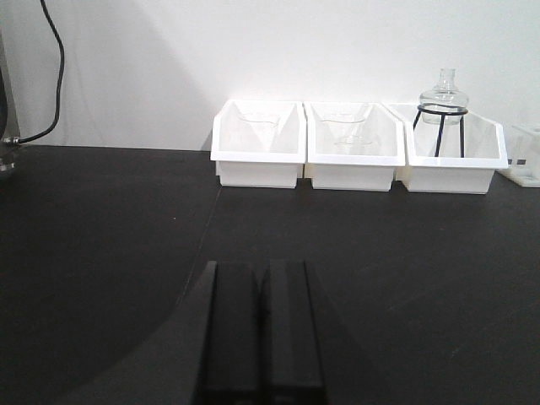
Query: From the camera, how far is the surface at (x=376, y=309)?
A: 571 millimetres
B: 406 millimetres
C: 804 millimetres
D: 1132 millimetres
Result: B
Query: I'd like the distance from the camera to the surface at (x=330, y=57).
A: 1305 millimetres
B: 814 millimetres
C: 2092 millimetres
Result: B
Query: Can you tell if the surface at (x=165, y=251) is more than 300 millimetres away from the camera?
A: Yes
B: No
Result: A
